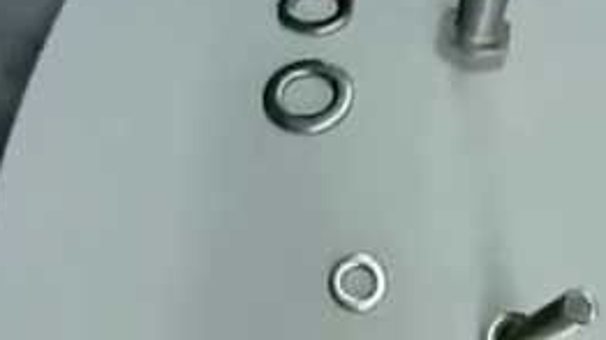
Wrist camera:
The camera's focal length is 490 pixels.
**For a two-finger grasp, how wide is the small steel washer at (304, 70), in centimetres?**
Roughly 3.6 centimetres.

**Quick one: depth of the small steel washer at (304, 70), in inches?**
7.9 inches, roughly.

